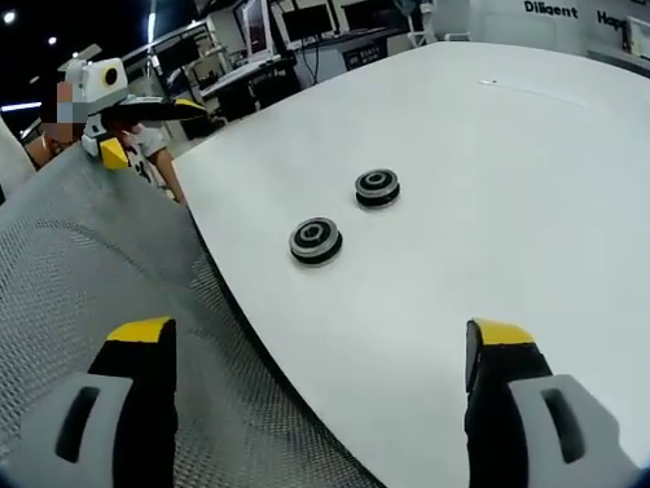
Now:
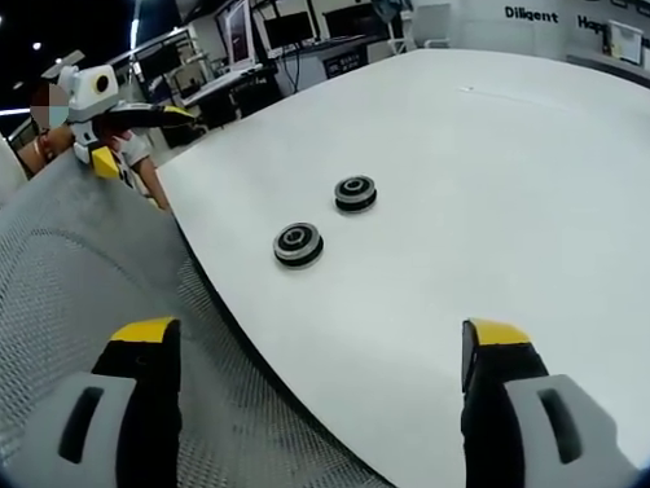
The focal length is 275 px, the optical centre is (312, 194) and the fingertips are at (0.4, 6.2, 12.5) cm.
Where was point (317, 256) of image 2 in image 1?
[335, 253]
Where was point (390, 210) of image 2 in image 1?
[411, 205]
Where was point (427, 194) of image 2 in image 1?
[450, 189]
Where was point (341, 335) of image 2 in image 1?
[356, 337]
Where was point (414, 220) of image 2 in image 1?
[437, 216]
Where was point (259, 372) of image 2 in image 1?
[268, 371]
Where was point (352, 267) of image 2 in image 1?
[371, 264]
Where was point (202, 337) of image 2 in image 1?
[214, 334]
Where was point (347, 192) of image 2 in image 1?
[368, 186]
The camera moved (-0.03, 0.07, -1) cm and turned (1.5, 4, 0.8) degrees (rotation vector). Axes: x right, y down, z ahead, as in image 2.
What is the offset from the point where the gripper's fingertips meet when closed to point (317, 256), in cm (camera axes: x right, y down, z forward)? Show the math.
Match in image 1: (335, 253)
Lens distortion: small
Corrected for the turn = (335, 253) rotated by (-1.5, -4, -0.8) degrees = (317, 260)
Disparity in y = 260 − 256 = 4 px, too small to triangulate
Depth ≈ 23.4 cm
Right of the camera = (x − centre x) × depth ÷ focal length = (317 − 312) × 23.4 ÷ 275 = 0.4 cm
Down from the camera = (y − centre y) × depth ÷ focal length = (256 − 194) × 23.4 ÷ 275 = 5.3 cm
Offset = (right, down, depth) − fingertips = (0.4, 5.3, 23.4) − (0.4, 6.2, 12.5) = (0.0, -0.9, 10.9) cm
Between the fingers? no
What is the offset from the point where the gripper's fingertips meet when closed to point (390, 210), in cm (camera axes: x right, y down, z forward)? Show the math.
Match in image 1: (411, 205)
Lens distortion: small
Corrected for the turn = (411, 205) rotated by (-1.5, -4, -0.8) degrees = (390, 211)
Disparity in y = 211 − 210 = 1 px, too small to triangulate
Depth ≈ 26.0 cm
Right of the camera ≈ 7.6 cm
Down from the camera ≈ 1.5 cm
Offset = (right, down, depth) − fingertips = (7.6, 1.5, 26.0) − (0.4, 6.2, 12.5) = (7.2, -4.7, 13.5) cm
Between the fingers? no
